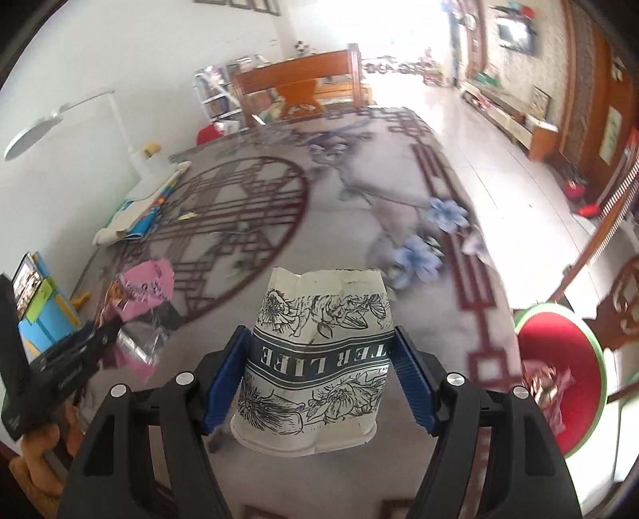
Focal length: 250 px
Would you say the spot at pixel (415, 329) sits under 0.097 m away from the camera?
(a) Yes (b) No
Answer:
(b) No
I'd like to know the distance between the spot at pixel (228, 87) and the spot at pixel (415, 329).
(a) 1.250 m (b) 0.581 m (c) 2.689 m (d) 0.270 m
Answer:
(a) 1.250 m
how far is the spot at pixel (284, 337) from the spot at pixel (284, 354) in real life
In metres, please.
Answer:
0.007 m.
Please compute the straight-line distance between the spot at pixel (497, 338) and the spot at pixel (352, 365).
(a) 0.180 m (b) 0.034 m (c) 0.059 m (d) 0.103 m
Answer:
(a) 0.180 m
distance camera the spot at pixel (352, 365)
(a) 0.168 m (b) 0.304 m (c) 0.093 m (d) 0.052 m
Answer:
(c) 0.093 m
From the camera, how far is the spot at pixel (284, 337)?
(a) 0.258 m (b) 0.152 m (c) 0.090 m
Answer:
(c) 0.090 m
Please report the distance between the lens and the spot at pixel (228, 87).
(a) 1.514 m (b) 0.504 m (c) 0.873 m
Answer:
(c) 0.873 m
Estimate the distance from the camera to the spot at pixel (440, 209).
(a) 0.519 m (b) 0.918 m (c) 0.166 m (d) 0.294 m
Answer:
(d) 0.294 m
